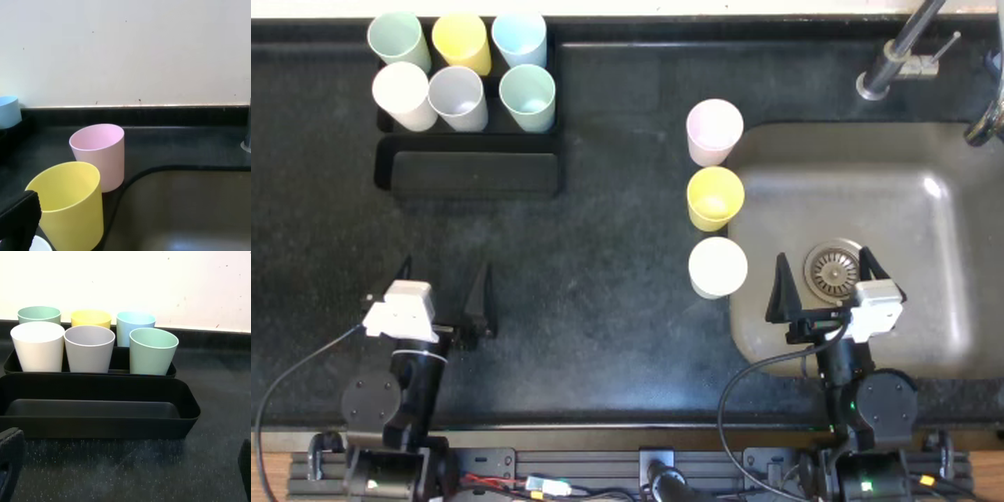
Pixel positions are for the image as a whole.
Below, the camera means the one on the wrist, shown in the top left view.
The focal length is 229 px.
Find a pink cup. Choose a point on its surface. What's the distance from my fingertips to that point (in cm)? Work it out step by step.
Where the fingertips would meet: at (152, 195), depth ≈ 9.8 cm
Pink cup: at (99, 155), depth ≈ 28.5 cm
Ahead = object depth - fingertip depth = 28.5 - 9.8 = 18.7 cm
Right of the fingertips ≈ -6.6 cm
Down from the fingertips ≈ 0.5 cm
Straight-line distance = √(ahead² + right² + down²) = √(18.7² + (-6.6)² + 0.5²) = 19.8 cm
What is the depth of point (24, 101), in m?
0.513
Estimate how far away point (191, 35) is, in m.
0.421
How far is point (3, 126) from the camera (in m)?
0.448
